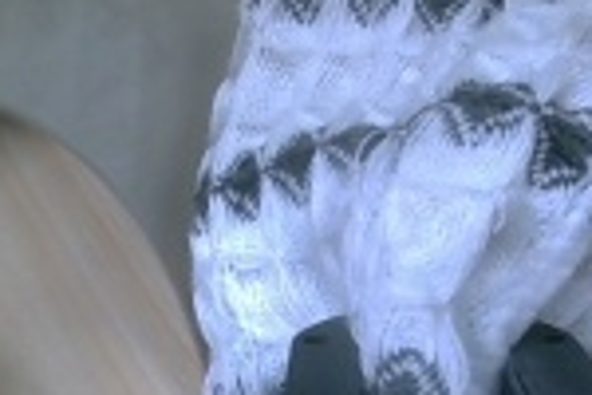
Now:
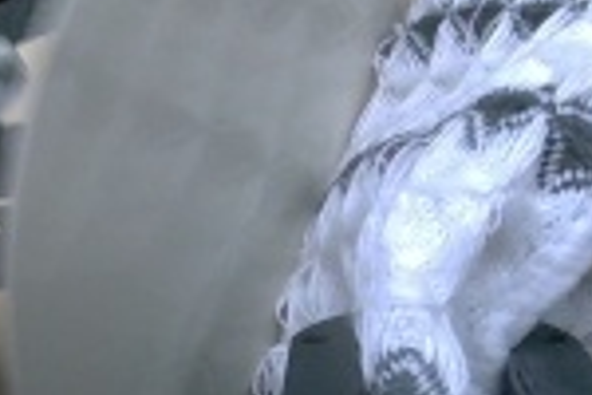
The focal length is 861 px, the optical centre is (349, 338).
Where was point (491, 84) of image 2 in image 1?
moved
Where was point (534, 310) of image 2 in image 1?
moved
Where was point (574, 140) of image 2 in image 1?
moved
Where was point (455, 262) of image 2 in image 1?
moved
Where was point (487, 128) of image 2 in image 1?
moved
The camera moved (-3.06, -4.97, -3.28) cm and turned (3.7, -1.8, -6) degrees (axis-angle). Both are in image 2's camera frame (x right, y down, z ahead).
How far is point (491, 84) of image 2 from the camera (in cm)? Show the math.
Same point in image 1: it moved, so can't triangulate
Depth by eye ≈ 9.9 cm
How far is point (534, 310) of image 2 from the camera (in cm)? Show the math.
Same point in image 1: it moved, so can't triangulate
Depth by eye ≈ 9.3 cm
